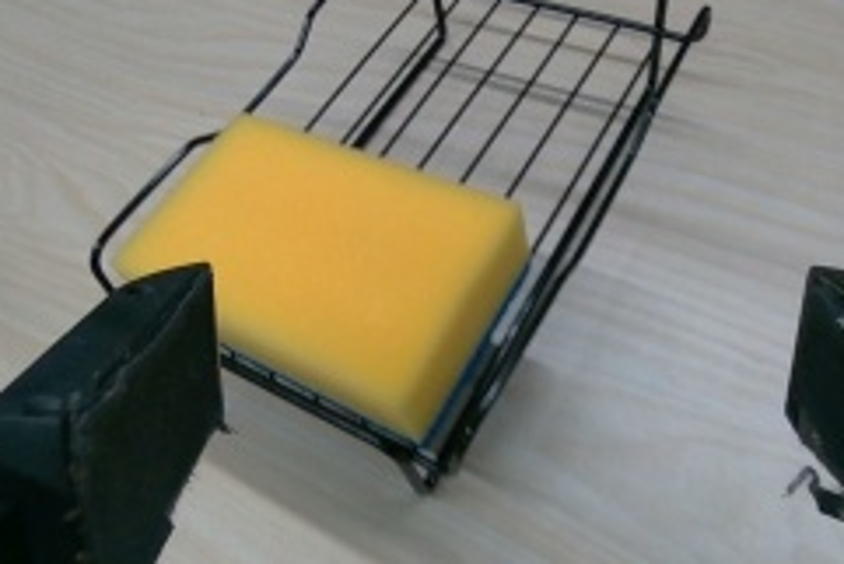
Relative to the yellow sponge, is the rack seen at 502,92 closer to or farther from the camera?
[A] farther
[B] closer
[A] farther
Is the yellow sponge small enough across to fit between gripper fingers set to 10 cm?
[A] Yes
[B] No
[A] Yes
Going by the photo, to move the rack seen at 502,92 to where the yellow sponge is, would you go right or left?
[A] left
[B] right
[A] left
Tell me if the rack seen at 502,92 is up or down from the yellow sponge in this photo.
[A] up
[B] down
[A] up
